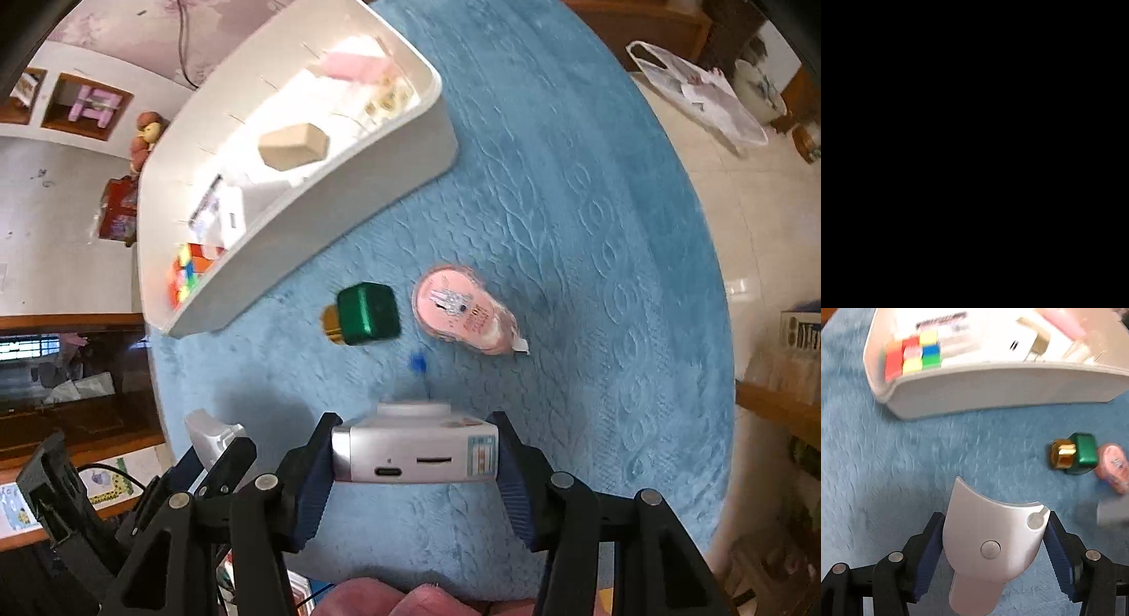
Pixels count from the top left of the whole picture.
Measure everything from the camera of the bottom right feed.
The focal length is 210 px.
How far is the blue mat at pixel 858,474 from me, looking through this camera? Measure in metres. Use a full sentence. The blue mat at pixel 858,474 has a depth from the camera of 0.202 metres.
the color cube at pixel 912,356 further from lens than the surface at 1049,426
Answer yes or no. no
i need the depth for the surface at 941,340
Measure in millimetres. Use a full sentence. The surface at 941,340 sits 214 millimetres from the camera.
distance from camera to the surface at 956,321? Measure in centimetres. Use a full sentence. Relative to the camera, the surface at 956,321 sits at a depth of 22.6 centimetres.
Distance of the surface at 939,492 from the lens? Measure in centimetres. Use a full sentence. Measured from the camera, the surface at 939,492 is 20.5 centimetres away.
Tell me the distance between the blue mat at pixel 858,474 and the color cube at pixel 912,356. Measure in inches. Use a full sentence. Going straight from the blue mat at pixel 858,474 to the color cube at pixel 912,356 covers 5.4 inches.
